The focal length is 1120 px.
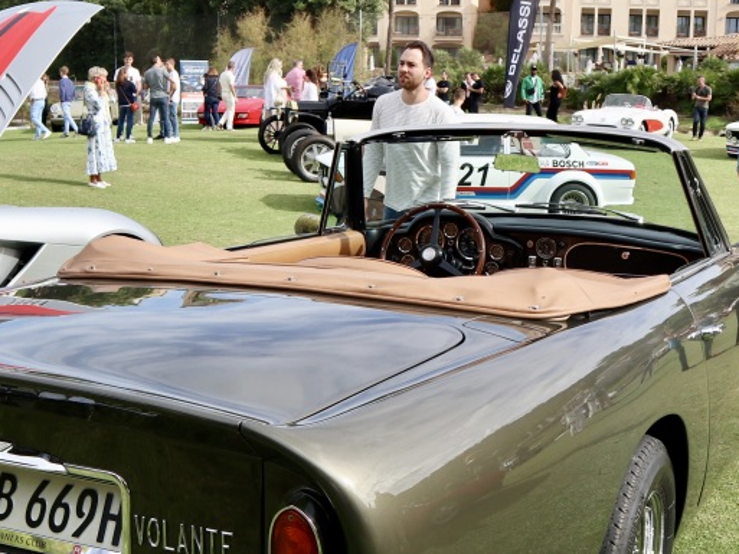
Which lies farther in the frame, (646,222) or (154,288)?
(646,222)

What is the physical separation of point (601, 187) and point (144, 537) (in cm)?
267

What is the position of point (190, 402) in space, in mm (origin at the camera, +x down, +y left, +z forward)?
(219, 310, 1947)

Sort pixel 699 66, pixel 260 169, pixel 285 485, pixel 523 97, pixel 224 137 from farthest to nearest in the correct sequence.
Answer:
pixel 699 66
pixel 523 97
pixel 224 137
pixel 260 169
pixel 285 485

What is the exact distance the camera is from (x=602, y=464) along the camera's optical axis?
95.0 inches

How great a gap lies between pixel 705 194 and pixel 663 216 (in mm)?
164

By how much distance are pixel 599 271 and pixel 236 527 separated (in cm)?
255

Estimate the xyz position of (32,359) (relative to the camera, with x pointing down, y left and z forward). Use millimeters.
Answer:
(161, 656, 2193)

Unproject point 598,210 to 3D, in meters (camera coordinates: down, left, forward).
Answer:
(-0.25, -0.87, 4.22)

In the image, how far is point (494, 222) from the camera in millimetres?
4238

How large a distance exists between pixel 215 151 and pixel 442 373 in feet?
64.9

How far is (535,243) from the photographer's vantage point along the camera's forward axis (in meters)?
4.19

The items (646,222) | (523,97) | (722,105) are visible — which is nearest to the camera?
(646,222)

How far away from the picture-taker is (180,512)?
1.95 metres

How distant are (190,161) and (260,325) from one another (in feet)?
58.0

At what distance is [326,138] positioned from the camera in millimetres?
17812

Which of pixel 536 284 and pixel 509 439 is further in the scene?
pixel 536 284

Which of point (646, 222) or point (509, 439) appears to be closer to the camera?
point (509, 439)

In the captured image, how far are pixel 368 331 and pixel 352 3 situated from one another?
6159 cm

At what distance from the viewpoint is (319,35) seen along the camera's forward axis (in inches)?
1576

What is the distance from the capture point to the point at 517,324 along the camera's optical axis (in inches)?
103

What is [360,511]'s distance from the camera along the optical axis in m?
1.79

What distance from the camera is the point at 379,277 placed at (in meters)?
2.87
